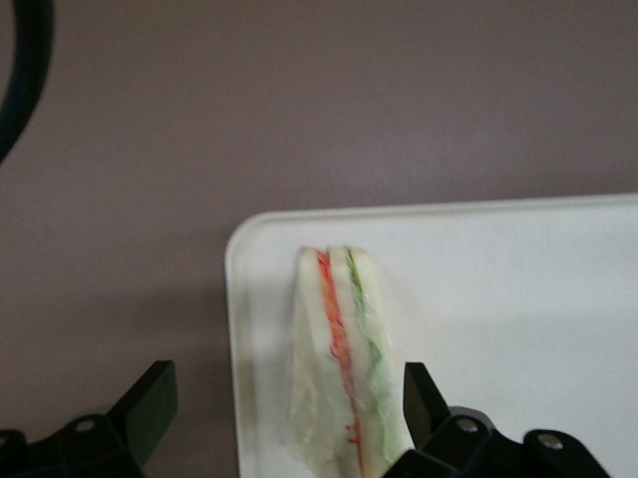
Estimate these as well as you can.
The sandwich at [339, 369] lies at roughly 0.20 m from the camera.
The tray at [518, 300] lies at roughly 0.28 m from the camera.
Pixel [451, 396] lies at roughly 0.28 m from the camera.
